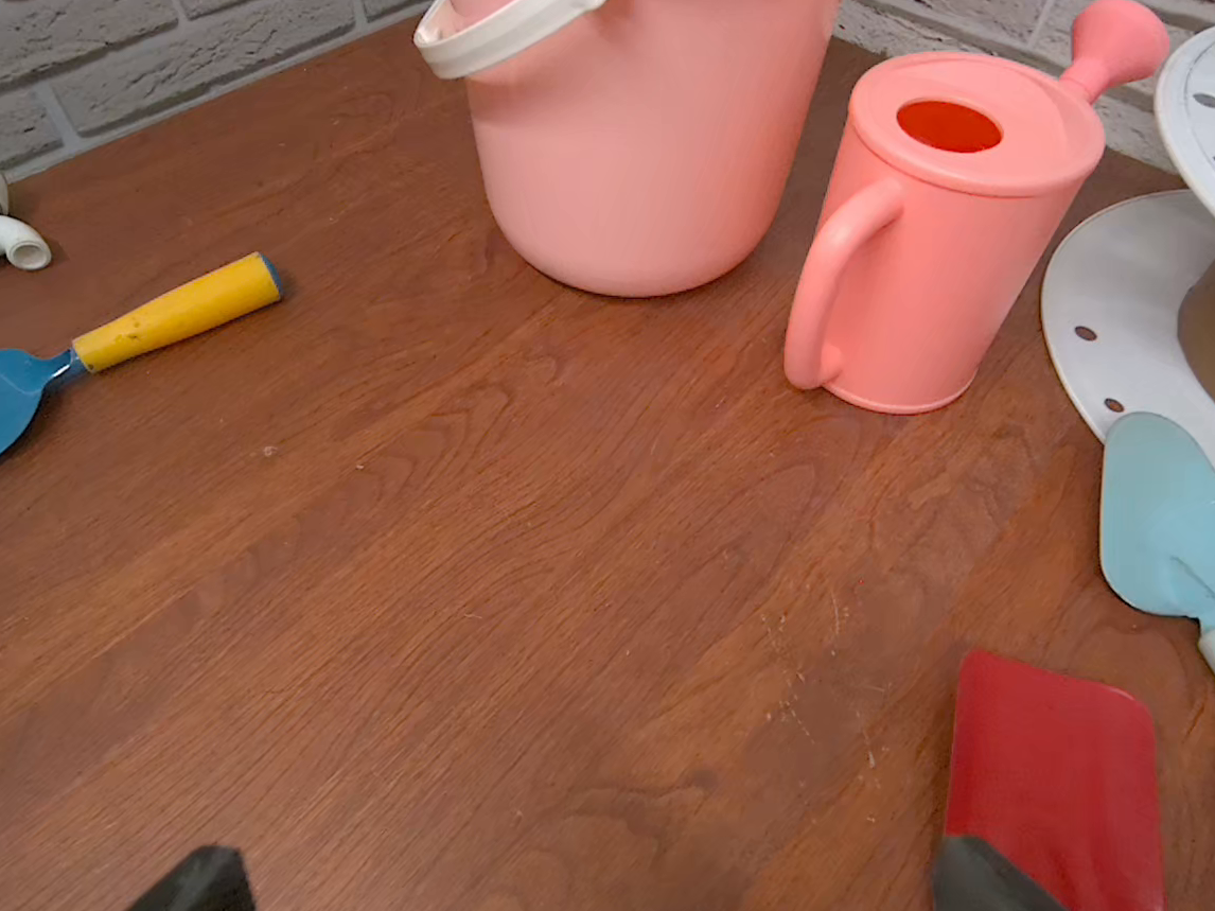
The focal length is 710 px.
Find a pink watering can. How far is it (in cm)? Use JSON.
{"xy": [976, 141], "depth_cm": 28.8}
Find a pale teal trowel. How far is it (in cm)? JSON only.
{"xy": [1189, 557], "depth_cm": 29.2}
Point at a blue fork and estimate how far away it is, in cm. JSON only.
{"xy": [1, 380], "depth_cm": 35.3}
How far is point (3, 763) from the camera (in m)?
0.257
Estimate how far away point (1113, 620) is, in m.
0.287
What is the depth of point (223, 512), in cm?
31.7
